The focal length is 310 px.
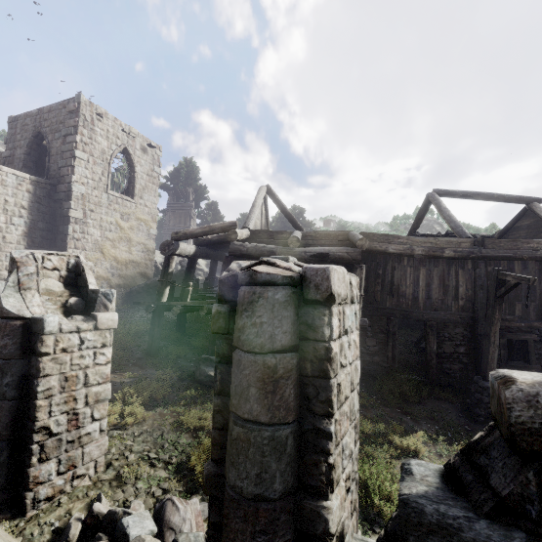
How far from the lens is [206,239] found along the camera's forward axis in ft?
45.2

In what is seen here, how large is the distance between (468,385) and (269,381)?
40.4 feet

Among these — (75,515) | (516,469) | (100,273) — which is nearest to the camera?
(516,469)

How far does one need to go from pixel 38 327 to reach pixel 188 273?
8883 millimetres

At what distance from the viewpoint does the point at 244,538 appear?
2727mm

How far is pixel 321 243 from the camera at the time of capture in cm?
1278

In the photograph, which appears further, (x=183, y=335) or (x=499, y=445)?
(x=183, y=335)

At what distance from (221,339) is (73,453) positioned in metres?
4.21

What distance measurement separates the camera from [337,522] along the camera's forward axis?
2.86m

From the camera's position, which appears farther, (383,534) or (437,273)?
(437,273)

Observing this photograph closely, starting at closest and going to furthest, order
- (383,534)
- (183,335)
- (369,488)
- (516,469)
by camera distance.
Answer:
(516,469) → (383,534) → (369,488) → (183,335)

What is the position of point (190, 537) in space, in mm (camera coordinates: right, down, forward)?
(-1089, 3605, 4308)

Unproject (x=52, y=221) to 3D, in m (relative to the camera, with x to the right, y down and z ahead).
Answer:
(-11.00, -2.51, 15.40)

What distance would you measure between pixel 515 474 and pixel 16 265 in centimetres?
721

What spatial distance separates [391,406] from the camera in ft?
33.3

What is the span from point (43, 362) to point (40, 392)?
1.47 feet

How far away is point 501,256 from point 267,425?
12945 mm

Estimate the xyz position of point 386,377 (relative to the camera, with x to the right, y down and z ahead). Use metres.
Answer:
(4.14, 3.82, 11.45)

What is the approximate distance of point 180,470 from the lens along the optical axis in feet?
20.2

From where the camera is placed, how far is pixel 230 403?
9.84 ft

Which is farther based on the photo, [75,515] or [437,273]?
[437,273]

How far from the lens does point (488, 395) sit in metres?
9.96

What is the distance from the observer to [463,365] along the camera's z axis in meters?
12.1
